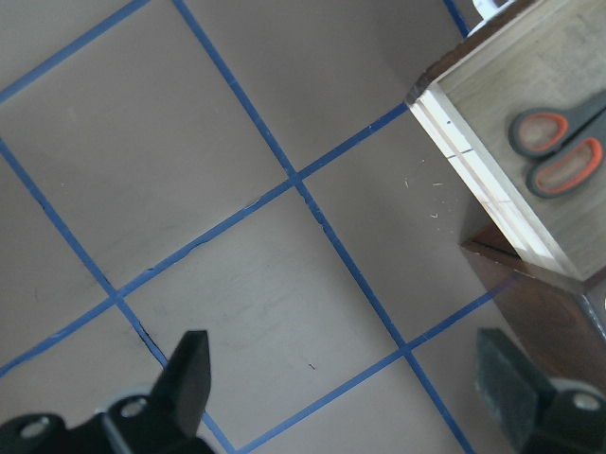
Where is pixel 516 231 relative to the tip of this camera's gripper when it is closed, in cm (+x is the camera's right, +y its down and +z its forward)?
(15.5, -3.4, 20.0)

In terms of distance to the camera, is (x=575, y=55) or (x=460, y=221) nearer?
(x=575, y=55)

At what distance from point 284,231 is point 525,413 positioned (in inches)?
15.48

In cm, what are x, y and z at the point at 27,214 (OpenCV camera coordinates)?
(-30.2, -1.2, 47.1)

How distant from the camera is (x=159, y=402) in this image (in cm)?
10.5

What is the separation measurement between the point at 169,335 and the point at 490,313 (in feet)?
1.21

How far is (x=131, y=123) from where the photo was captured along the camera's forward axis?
0.46m

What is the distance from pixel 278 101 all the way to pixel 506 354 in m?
0.40

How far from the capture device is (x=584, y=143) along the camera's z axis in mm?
367

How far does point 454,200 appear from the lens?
1.631ft

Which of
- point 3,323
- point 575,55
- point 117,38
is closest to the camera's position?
point 575,55

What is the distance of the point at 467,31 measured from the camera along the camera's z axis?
47.2 cm

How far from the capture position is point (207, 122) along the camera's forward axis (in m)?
0.47

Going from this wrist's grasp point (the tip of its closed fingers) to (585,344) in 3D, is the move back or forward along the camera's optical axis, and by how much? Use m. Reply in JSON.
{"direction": "forward", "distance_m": 0.187}

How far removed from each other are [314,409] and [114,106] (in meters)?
0.41

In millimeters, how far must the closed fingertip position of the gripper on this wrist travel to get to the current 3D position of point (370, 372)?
390

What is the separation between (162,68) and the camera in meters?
0.46

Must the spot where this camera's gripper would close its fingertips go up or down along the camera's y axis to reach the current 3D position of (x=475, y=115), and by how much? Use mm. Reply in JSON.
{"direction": "up", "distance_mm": 131}

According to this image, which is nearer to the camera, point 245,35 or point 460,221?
point 245,35

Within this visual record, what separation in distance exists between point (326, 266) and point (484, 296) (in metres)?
0.19

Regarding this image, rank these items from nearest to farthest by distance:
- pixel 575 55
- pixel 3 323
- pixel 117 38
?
1. pixel 575 55
2. pixel 117 38
3. pixel 3 323

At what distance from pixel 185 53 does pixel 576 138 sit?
37.7 centimetres

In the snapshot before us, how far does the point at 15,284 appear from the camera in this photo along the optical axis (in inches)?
18.91

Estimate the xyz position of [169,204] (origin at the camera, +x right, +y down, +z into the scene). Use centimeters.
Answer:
(-15.3, -2.3, 47.9)

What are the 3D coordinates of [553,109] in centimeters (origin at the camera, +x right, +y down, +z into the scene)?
(20.1, -9.7, 36.7)

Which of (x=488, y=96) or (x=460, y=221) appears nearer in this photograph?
(x=488, y=96)

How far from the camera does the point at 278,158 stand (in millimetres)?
479
